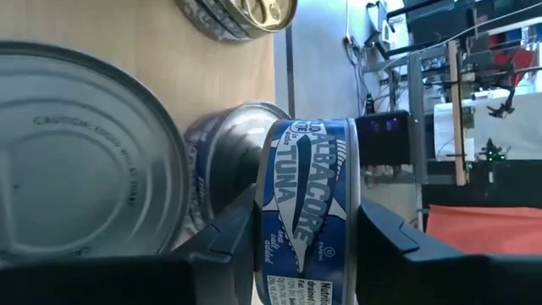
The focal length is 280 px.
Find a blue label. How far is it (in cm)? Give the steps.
Pixel: (303, 214)
Endpoints: (262, 211), (344, 213)
Apparent size = √((344 - 262)² + (213 - 211)²) = 82 px
Physical size ≈ 2.5 cm
Distance = focal length · physical size / apparent size = 280 · 2.5 / 82 = 8.5 cm
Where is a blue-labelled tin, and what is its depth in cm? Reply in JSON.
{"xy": [224, 136], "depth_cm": 13.0}
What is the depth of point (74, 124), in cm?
8.3
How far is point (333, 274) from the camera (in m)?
0.081
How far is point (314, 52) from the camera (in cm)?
210.1
